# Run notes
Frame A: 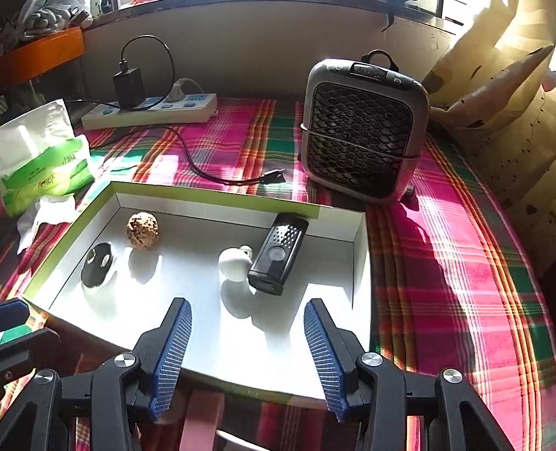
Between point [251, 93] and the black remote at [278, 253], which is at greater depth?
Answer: Point [251, 93] is further away.
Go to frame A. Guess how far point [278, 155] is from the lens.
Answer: 34.8 centimeters or so.
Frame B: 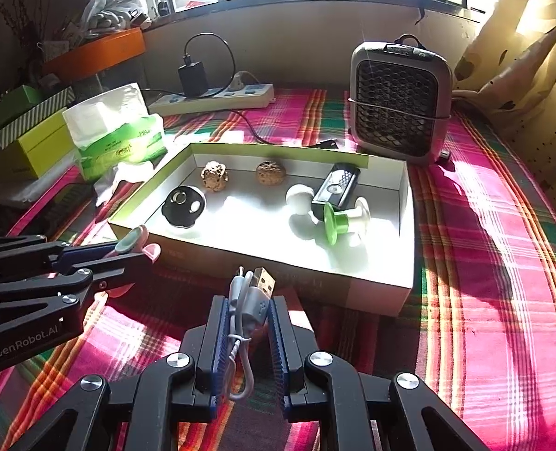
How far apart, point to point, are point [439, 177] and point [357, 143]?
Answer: I'd say 10.9 centimeters.
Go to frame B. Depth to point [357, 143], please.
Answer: Point [357, 143] sits about 33.5 centimeters away.
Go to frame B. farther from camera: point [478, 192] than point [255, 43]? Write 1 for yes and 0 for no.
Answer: 0
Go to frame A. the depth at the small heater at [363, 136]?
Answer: 23.8 centimeters from the camera.
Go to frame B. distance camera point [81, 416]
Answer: 4.5 centimeters or so.
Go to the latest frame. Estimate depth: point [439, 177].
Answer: Depth: 28.5 centimeters.
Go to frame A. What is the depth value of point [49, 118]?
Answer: The camera is 25.4 centimeters from point [49, 118].
